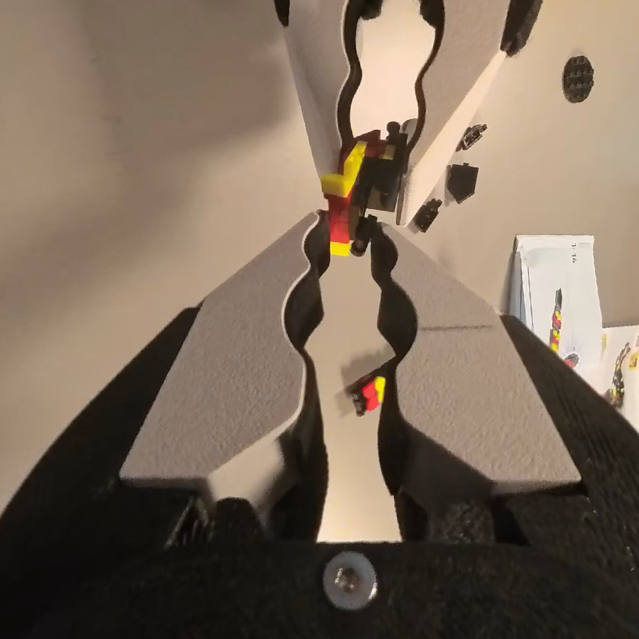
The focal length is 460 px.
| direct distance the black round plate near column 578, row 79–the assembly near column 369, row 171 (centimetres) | 26.4 |
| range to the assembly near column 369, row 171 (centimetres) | 14.3 |
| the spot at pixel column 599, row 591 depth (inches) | 2.0 |
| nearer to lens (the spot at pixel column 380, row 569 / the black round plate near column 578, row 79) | spot at pixel column 380, row 569 |
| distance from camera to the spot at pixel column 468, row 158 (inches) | 10.7 |
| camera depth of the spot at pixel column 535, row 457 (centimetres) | 6.8 |
